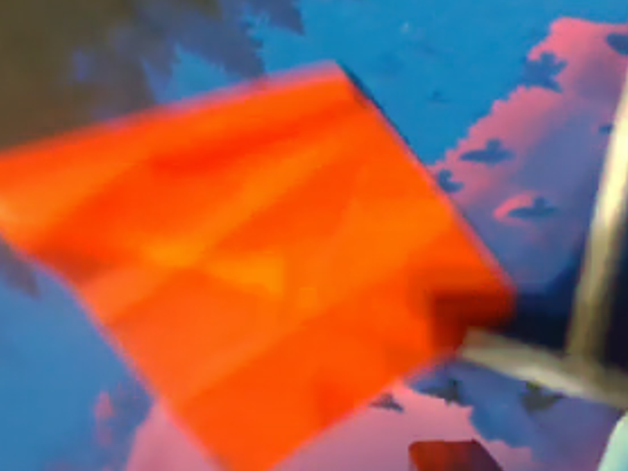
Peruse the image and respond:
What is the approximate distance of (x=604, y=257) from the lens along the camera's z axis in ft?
1.290

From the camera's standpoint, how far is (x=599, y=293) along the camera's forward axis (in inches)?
15.61

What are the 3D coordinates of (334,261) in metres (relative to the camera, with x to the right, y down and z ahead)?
(0.008, 0.010, 0.404)

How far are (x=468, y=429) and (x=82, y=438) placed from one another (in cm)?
16.1

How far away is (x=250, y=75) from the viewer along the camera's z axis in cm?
39.1

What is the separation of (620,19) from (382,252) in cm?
12.2

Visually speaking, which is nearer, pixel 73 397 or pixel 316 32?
pixel 316 32

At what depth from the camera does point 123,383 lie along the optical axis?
1.395 ft

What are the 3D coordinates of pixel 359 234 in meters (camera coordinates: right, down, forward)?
(0.018, 0.000, 0.401)

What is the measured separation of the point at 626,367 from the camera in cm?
40.2

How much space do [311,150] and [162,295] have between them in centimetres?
8.6

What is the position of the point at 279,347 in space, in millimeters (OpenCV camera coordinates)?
(-14, 45, 414)

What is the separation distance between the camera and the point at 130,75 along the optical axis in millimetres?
397

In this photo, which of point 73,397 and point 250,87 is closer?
point 250,87

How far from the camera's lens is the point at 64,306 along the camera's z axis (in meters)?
0.421

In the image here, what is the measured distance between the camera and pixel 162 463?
1.413 ft

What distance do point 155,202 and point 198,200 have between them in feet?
0.058

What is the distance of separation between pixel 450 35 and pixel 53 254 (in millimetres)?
181

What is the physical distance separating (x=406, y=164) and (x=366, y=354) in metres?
0.079

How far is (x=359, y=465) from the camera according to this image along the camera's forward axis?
0.422m

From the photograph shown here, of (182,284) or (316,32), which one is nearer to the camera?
(316,32)
